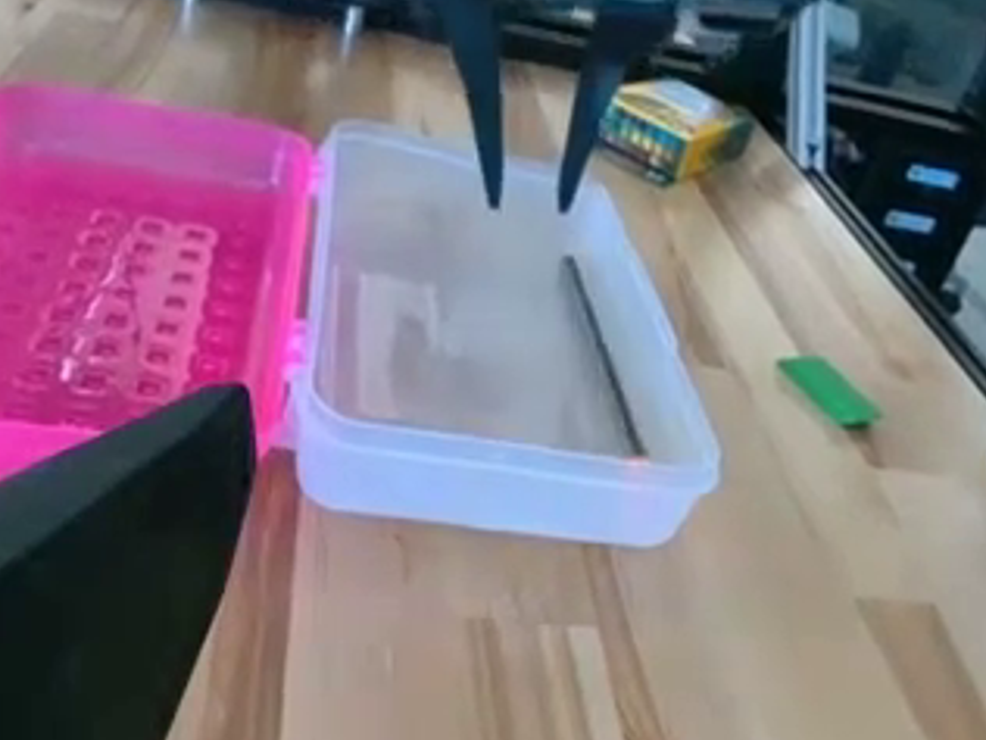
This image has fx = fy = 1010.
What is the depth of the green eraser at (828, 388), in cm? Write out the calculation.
Physical span ~ 4.5 cm
Edges: (797, 357), (866, 426)
Span in pixels = sqrt((866 - 797)**2 + (426 - 357)**2) = 98 px
Depth = focal length * physical span / span in pixels = 1010 * 4.5 / 98 = 46.4 cm
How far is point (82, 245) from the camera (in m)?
0.39
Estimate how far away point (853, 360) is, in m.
0.48
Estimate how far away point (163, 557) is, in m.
0.09
